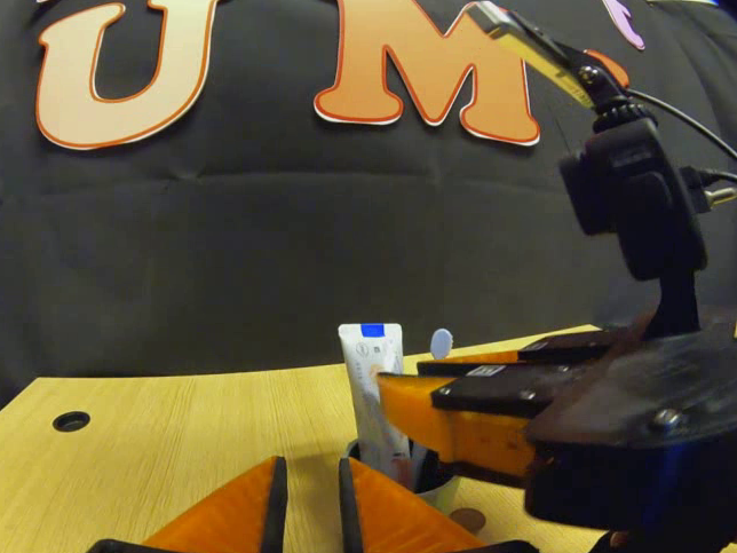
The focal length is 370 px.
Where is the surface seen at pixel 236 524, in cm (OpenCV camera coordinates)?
(-3.7, 8.6, 8.1)

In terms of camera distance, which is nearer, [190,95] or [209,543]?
[209,543]

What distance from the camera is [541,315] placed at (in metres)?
0.675

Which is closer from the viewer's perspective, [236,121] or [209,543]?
[209,543]

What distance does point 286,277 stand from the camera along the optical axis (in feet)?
1.628

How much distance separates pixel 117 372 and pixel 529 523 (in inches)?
23.44

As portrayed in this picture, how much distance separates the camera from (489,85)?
48.9cm

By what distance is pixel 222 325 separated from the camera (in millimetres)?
489

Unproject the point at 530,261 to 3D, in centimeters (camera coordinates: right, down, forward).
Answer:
(29.4, -3.5, 61.8)

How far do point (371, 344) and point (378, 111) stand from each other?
377mm

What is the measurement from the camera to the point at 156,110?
36.8 cm

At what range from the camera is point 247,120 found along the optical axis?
41.5 cm

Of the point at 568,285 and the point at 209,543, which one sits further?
the point at 568,285

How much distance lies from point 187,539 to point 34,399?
0.539 metres

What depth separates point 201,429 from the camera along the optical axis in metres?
0.362

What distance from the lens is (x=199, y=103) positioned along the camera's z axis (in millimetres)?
386

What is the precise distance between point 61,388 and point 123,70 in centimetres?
54.7
